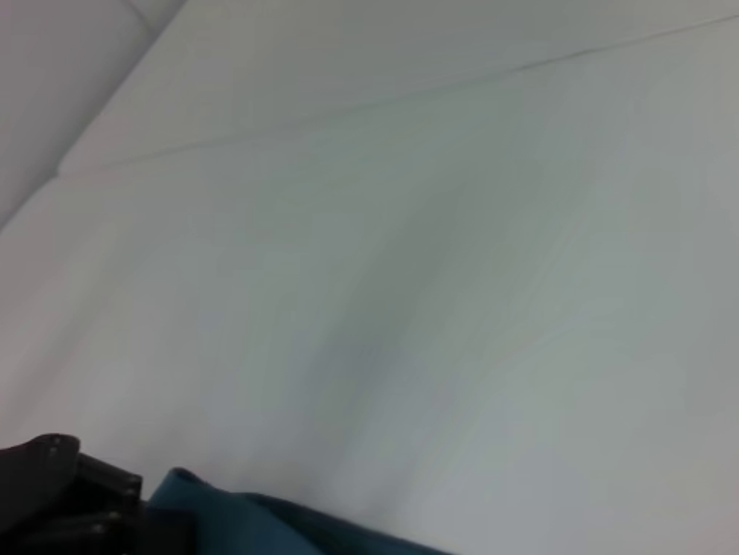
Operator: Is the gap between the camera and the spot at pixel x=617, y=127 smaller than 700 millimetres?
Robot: Yep
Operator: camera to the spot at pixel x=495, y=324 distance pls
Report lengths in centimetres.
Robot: 35.8 centimetres
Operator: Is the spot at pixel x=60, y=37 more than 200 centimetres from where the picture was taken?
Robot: Nope
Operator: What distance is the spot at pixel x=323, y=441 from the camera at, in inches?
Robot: 14.8 inches
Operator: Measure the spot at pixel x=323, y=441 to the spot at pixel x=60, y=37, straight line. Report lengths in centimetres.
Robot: 69.4 centimetres
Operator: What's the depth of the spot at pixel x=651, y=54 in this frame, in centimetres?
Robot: 41.8 centimetres
